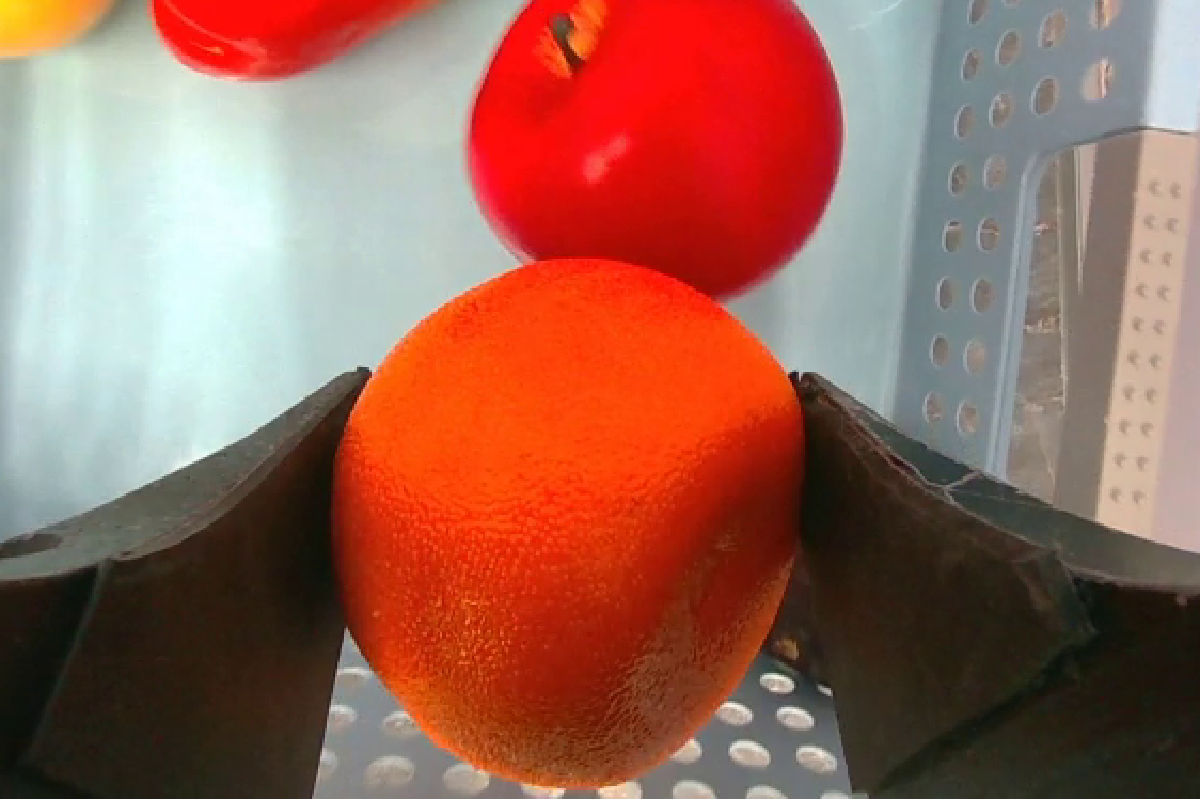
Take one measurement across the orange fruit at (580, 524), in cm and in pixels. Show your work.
Physical span: about 6.4 cm
Edge pixels: (342, 445), (782, 592)
Apparent span = sqrt((782 - 342)^2 + (592 - 445)^2) = 464 px
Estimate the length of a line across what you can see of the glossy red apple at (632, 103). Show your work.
Physical span: about 7.2 cm
Edge pixels: (486, 74), (840, 146)
Apparent span = sqrt((840 - 486)^2 + (146 - 74)^2) = 361 px
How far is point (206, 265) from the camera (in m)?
0.223
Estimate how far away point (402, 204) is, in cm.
22.5
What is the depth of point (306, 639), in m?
0.104
